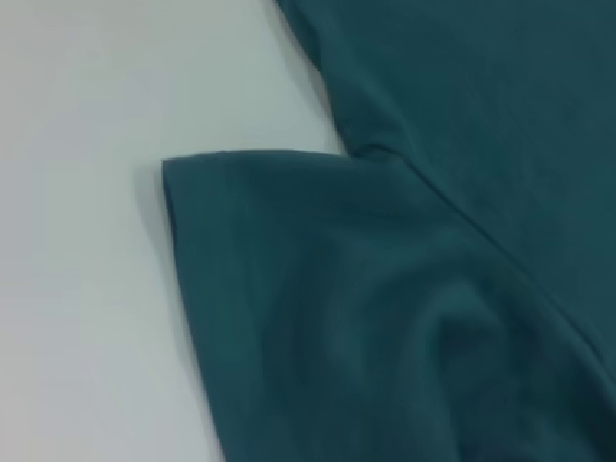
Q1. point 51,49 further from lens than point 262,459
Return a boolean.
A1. true

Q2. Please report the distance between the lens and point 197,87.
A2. Roughly 12.0 in from the viewpoint.

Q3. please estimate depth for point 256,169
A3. Approximately 11.1 in.

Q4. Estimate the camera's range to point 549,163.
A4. That's 13.0 in.

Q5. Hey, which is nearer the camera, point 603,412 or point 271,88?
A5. Point 603,412, by the look of it.

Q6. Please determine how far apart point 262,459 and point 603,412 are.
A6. About 4.0 in.

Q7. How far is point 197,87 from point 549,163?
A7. Looks like 5.2 in.

